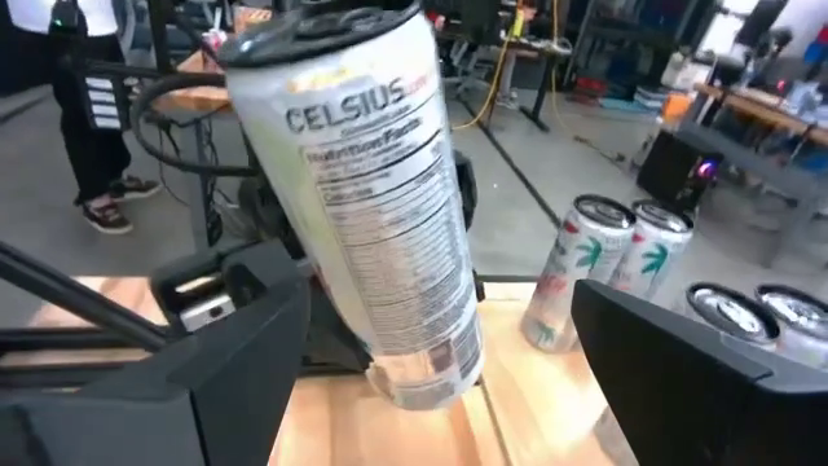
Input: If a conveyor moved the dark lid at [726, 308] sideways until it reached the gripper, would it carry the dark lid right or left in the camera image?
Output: left
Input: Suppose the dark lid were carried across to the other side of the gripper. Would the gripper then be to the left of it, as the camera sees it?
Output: no
